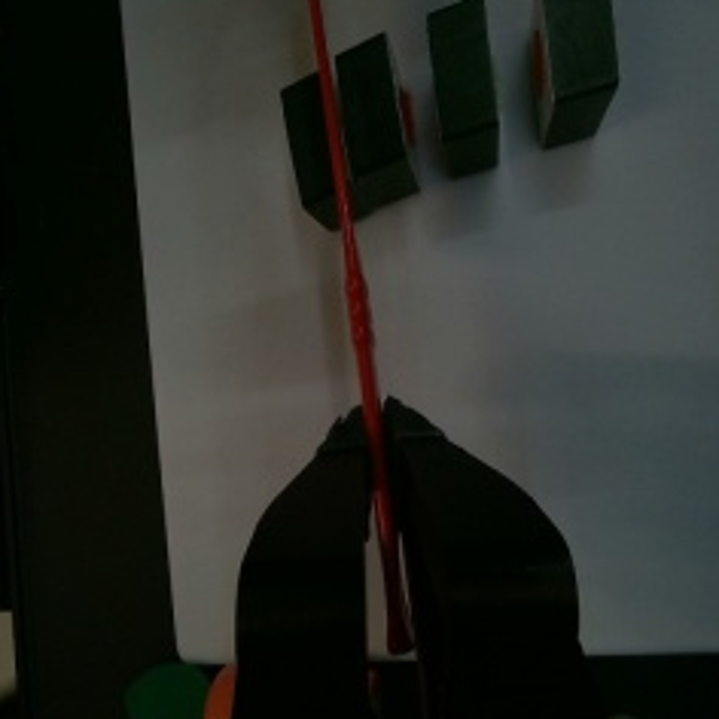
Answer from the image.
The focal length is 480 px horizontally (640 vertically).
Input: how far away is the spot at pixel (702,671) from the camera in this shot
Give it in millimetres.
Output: 164 mm.
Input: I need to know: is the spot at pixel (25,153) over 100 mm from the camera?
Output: Yes.
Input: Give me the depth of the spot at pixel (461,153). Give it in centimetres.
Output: 17.0 cm.
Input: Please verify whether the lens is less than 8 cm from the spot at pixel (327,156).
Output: No.
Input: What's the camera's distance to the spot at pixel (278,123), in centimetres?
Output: 21.3 cm.
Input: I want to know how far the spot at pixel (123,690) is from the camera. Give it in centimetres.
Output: 22.7 cm.
